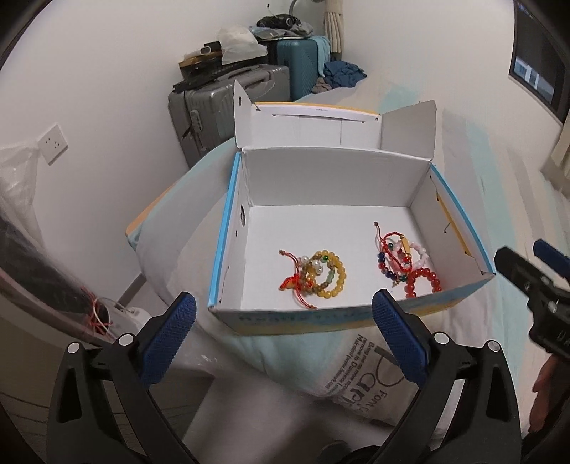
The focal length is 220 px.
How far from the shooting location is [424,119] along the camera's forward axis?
31.5 cm

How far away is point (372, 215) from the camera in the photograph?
38.7cm

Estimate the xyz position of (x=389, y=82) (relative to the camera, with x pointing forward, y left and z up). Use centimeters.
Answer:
(89.0, -58.5, 84.3)

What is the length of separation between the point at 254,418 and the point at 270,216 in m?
0.759

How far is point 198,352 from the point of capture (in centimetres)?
75.8

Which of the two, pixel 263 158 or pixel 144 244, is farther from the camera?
pixel 144 244

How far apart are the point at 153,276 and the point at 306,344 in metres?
0.307

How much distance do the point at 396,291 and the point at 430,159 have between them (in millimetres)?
241

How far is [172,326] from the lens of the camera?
0.265ft

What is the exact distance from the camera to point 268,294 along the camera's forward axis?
0.983ft

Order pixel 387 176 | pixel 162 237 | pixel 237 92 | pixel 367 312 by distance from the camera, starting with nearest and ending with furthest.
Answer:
pixel 367 312 → pixel 237 92 → pixel 387 176 → pixel 162 237

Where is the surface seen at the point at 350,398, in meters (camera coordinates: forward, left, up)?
(0.237, -0.095, -0.232)

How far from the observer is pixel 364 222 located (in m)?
0.376

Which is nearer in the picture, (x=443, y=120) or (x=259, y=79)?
(x=259, y=79)

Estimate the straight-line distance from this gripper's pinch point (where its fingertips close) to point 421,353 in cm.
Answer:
8.7

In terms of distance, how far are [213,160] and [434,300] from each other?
53.4 cm

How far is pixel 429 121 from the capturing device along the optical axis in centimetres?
30.1

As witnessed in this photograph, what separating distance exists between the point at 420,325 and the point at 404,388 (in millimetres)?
258

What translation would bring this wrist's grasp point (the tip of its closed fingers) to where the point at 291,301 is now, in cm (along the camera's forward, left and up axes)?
(16.2, -1.1, -5.7)

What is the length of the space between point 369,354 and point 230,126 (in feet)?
2.307

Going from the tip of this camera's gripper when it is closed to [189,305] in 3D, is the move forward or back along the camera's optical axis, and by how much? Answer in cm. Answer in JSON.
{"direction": "back", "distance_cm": 3.1}

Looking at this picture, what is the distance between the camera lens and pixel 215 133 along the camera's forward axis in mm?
624

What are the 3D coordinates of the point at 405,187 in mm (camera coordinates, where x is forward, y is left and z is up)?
(362, -230, 90)

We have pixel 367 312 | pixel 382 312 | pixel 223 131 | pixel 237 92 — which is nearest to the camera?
pixel 382 312

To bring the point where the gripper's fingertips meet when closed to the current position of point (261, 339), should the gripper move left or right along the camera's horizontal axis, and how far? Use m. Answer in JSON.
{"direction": "left", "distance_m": 0.031}

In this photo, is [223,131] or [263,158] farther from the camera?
[223,131]

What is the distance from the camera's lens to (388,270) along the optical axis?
314 mm
